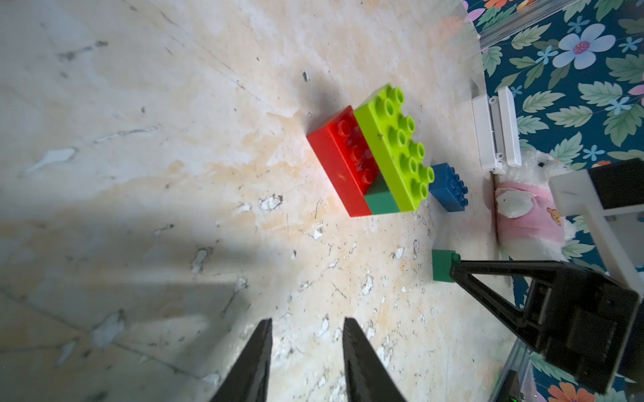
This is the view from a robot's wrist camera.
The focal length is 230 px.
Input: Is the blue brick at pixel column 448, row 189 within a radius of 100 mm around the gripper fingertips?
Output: No.
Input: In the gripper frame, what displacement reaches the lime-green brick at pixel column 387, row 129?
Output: 40 mm right, 67 mm up, 59 mm forward.
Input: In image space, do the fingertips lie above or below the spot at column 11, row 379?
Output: Above.
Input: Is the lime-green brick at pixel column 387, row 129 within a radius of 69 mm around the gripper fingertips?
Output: No.
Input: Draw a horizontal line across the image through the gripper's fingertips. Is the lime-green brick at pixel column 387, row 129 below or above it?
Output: Above.
